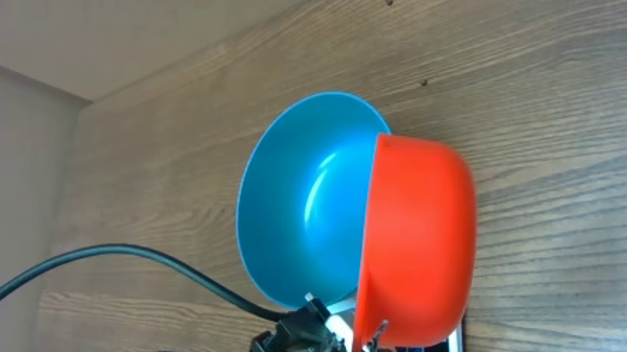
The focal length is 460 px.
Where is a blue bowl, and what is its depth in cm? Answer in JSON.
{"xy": [304, 188], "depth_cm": 42.6}
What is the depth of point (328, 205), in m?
0.42
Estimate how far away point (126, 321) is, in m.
0.66
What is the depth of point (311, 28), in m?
0.55
